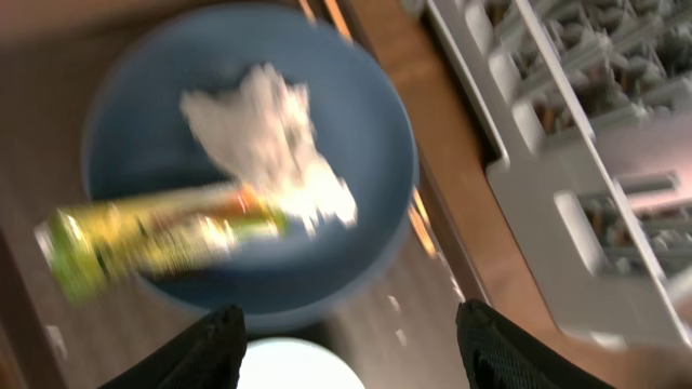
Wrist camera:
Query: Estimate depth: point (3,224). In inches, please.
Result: 8.9
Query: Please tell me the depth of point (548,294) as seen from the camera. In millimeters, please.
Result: 295
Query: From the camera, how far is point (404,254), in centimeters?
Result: 28.0
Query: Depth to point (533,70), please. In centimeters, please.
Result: 23.7
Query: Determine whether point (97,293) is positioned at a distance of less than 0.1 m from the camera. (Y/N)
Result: N
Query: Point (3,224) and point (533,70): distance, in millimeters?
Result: 364
